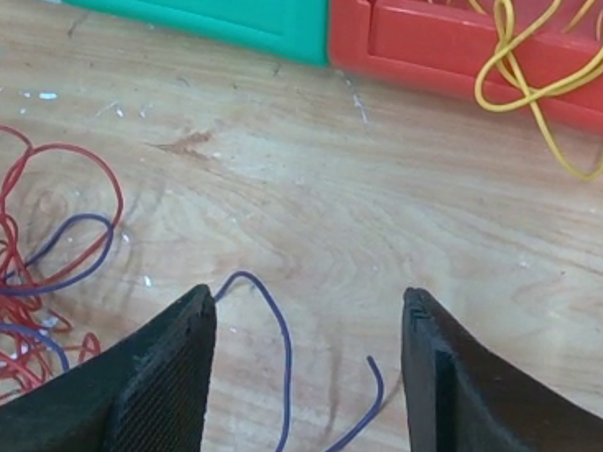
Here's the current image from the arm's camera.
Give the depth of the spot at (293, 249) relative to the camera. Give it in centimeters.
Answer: 26.3 cm.
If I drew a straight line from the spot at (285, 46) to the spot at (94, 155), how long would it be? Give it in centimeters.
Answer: 10.0 cm.
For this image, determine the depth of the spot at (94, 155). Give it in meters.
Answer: 0.298 m.
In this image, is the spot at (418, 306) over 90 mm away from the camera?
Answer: Yes.
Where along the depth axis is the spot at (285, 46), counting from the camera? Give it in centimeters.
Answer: 24.8 cm.
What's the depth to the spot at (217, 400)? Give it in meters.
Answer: 0.257 m.
